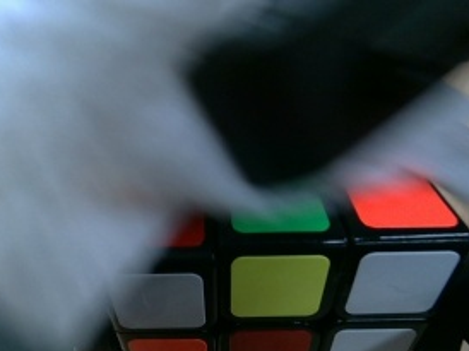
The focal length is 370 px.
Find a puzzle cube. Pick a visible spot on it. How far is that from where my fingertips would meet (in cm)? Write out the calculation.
Where the fingertips would meet: at (246, 212), depth ≈ 11.2 cm
Puzzle cube: at (279, 300), depth ≈ 6.5 cm
Forward = object depth - fingertip depth = 6.5 - 11.2 = -4.7 cm
Right of the fingertips ≈ 0.2 cm
Down from the fingertips ≈ 1.5 cm
Distance = √(forward² + right² + down²) = √((-4.7)² + 0.2² + 1.5²) = 4.9 cm
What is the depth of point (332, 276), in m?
0.063
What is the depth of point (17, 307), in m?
0.062
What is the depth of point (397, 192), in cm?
6.7
